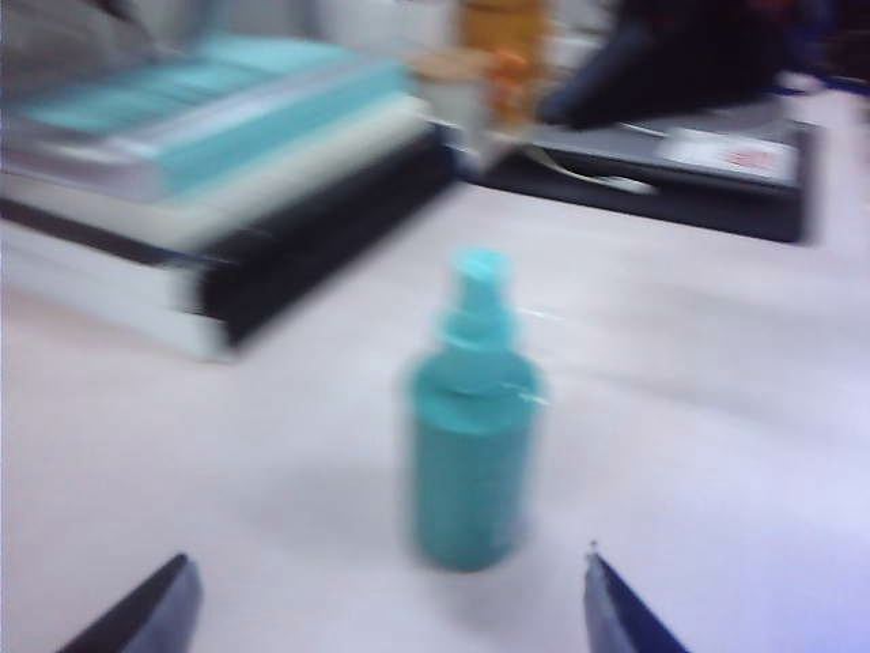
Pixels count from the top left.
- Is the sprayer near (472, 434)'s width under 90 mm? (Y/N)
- Y.
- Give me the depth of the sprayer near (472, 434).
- It's about 17.8 cm away.
